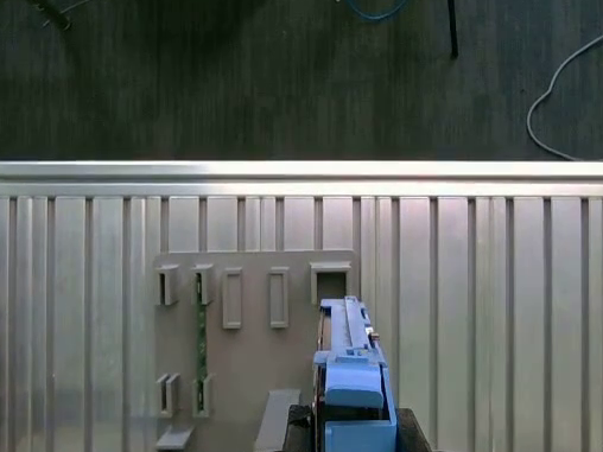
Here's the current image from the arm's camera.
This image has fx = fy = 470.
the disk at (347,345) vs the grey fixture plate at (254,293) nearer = the disk
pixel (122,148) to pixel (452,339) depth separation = 85.0 cm
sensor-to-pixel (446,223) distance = 48.1 cm
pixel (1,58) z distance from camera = 134.8 cm
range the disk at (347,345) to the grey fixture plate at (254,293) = 30.4 cm
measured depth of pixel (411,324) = 48.1 cm
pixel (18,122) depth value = 134.3 cm
